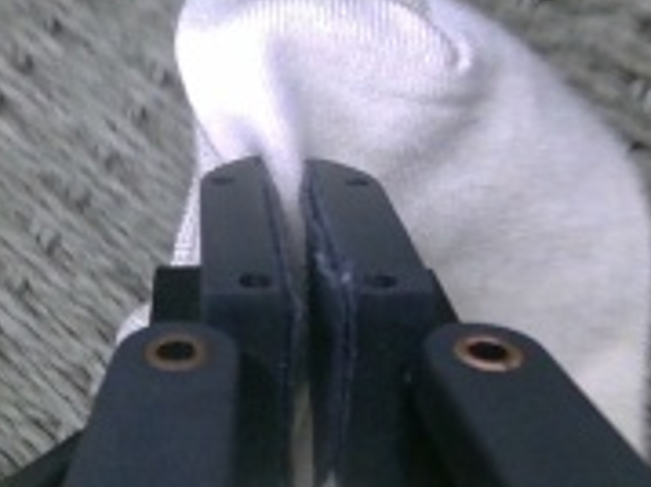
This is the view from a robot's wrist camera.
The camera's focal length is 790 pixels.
straight-line distance the white sock seen at (463,147) to the point at (27,179): 8.6 cm
straight-line distance the point at (63,347) to the point at (92,201): 2.9 cm
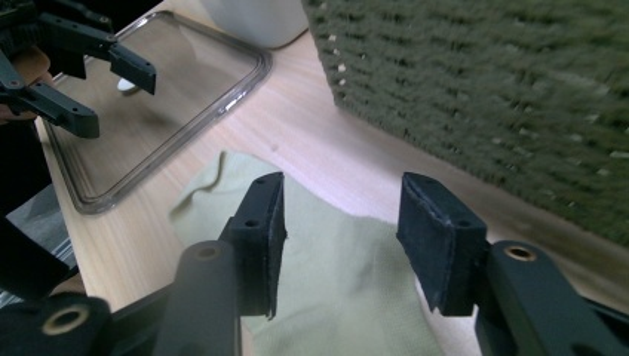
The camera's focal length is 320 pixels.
straight-line distance the point at (224,58) to the fabric seen at (341,230): 22.9 cm
straight-line distance the point at (159,192) to the point at (459,215): 21.8 cm
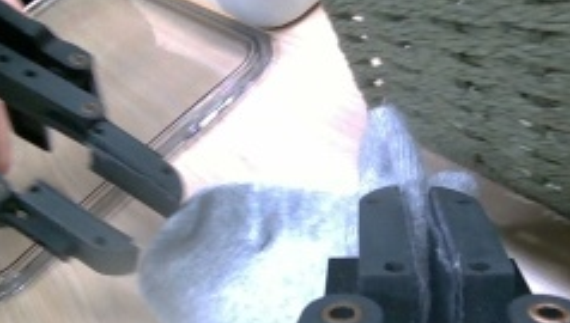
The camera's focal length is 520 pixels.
straight-line distance the point at (240,166) to the sock seen at (257,259): 7.1 cm
straight-line distance the point at (283,163) to the point at (516,104): 11.7 cm
